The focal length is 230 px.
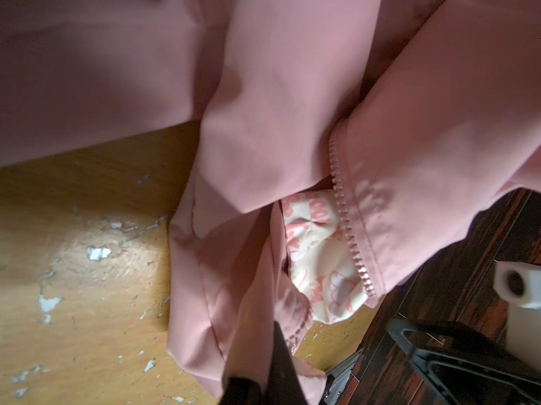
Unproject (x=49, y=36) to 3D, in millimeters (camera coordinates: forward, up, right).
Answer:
(59, 41, -59)

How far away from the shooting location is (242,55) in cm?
8.1

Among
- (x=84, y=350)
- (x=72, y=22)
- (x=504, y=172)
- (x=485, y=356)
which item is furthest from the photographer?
(x=485, y=356)

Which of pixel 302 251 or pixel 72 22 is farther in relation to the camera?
pixel 302 251

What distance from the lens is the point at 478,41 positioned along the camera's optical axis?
0.090 metres

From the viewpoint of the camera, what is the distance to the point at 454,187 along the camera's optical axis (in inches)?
3.45

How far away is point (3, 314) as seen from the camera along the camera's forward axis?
0.079m

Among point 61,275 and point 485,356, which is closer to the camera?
point 61,275

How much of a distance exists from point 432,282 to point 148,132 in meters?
0.745

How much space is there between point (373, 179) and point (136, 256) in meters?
0.111

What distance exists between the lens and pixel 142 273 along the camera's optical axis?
0.364ft

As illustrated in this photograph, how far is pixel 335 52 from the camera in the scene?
3.57 inches

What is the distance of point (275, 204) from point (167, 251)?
6.1cm

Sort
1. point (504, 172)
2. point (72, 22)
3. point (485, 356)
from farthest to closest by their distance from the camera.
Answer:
point (485, 356), point (504, 172), point (72, 22)

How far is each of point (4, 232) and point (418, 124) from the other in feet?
0.495

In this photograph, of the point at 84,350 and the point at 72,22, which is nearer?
the point at 72,22

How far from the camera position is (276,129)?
0.094 metres

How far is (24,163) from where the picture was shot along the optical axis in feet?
0.227

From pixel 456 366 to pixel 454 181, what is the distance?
0.172m

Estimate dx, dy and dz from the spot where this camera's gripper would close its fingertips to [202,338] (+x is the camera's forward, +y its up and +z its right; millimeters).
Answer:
(33, -20, -34)

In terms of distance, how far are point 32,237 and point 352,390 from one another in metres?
0.846

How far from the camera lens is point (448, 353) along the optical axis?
185 mm

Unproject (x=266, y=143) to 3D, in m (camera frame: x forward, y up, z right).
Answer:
(0.095, 0.023, -0.002)

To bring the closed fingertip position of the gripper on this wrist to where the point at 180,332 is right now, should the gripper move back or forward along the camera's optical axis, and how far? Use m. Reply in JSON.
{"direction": "forward", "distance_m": 0.029}

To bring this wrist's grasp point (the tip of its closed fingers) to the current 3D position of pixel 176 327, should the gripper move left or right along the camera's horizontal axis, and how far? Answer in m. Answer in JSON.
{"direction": "left", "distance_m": 0.047}

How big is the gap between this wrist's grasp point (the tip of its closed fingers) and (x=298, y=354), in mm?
274

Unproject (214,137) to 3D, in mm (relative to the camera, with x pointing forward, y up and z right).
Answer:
(91, 24, -22)
